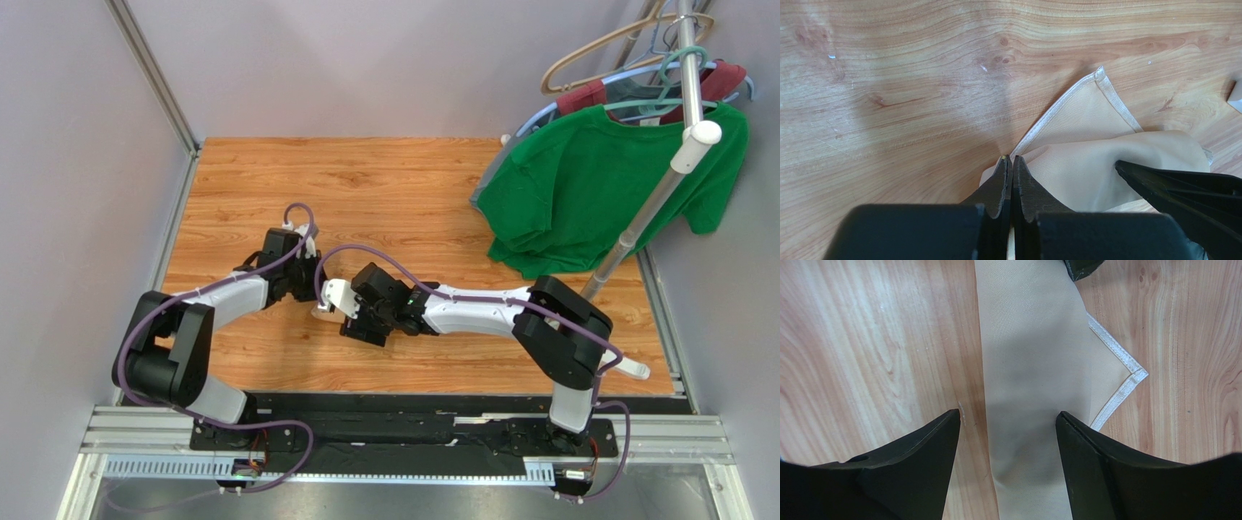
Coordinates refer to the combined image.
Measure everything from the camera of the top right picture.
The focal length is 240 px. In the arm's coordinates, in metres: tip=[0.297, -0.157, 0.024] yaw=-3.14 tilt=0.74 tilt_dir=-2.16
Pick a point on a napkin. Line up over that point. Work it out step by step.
Napkin: at (1089, 157)
Spot straight below the gripper: (1001, 152)
Offset right in the picture: about 0.068 m
Offset up in the picture: about -0.010 m
Picture right, in the arm's axes = (cos(yaw), sin(yaw)) = (cos(-3.14), sin(-3.14)) = (-1.000, -0.002)
Picture up, in the arm's axes = (-sin(yaw), cos(yaw)) = (0.002, -1.000)
Move = offset right * picture right + offset up * picture up = 0.068 * (-1.000, -0.002) + (-0.010) * (0.002, -1.000) = (-0.068, 0.010) m
Goal = tip + move = (0.297, -0.157) + (-0.068, 0.010) = (0.229, -0.147) m
Distance to move = sqrt((-0.068)^2 + 0.010^2) = 0.069 m
Lined up to begin with (within 0.02 m)? 0.069 >= 0.02, so no
